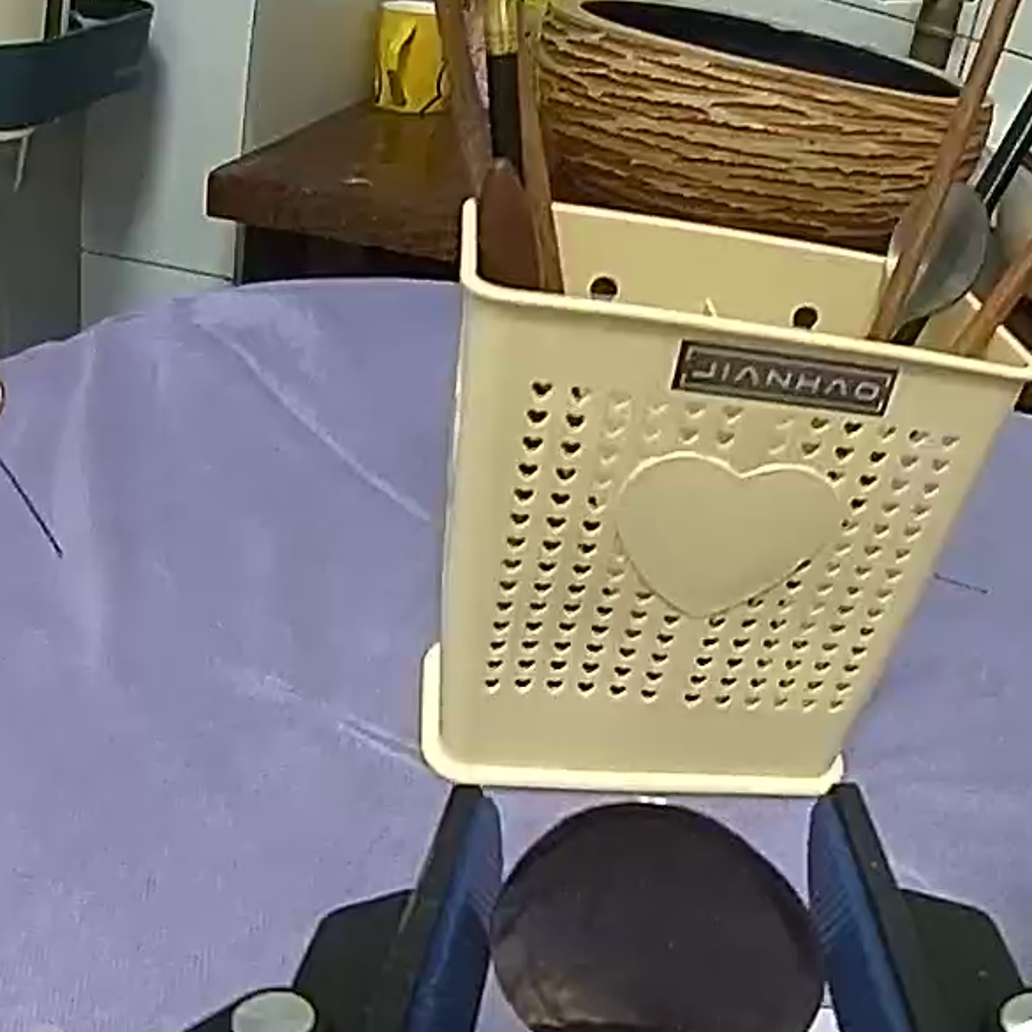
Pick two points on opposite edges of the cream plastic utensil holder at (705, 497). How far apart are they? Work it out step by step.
True size ≈ 12.9 cm
Opposite edges: (450, 487), (948, 530)
Size in pixels = √((948 − 450)² + (530 − 487)²) = 500 px
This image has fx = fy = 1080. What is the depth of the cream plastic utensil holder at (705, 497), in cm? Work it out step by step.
Distance = focal length × true size ÷ size in pixels = 1080 × 12.9 ÷ 500 = 27.9 cm
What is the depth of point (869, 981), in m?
0.089
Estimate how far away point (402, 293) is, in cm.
56.6
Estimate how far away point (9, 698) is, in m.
0.290
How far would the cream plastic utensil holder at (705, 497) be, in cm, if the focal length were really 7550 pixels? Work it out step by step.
Distance = focal length × true size ÷ size in pixels = 7550 × 12.9 ÷ 500 = 194.8 cm
